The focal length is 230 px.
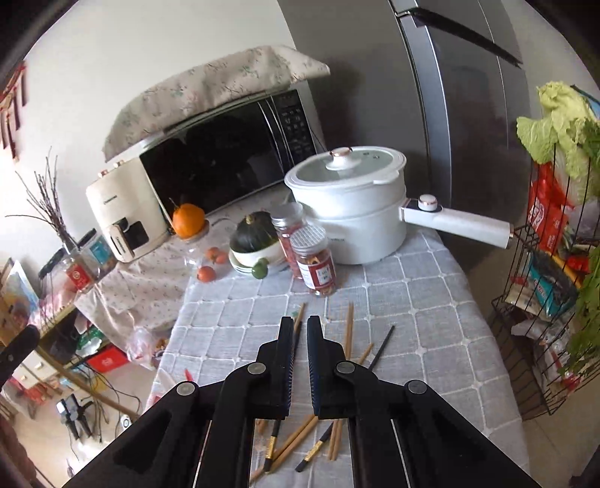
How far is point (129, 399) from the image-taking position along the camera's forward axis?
628 millimetres

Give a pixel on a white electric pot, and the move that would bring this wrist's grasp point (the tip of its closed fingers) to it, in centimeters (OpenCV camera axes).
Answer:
(353,203), offset (7.8, -13.0, 21.3)

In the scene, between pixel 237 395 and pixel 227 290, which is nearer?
pixel 237 395

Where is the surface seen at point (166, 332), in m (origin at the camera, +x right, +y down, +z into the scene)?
(-0.464, 0.233, 0.673)

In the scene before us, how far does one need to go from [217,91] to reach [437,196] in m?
0.588

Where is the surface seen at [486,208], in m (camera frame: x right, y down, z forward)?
(0.578, -0.174, 0.537)

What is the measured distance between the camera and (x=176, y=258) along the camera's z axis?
633 mm

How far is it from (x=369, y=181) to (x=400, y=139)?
30.9 centimetres

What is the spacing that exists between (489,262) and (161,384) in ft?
3.422

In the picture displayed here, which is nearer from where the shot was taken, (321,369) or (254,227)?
(321,369)

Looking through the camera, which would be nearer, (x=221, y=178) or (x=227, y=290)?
(x=227, y=290)

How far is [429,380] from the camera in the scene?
0.238 metres

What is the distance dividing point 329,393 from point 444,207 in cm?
56.0

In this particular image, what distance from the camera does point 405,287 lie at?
366 mm

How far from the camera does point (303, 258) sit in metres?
0.359

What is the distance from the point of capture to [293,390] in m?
0.288

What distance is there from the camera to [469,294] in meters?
0.309

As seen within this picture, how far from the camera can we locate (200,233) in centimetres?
48.1
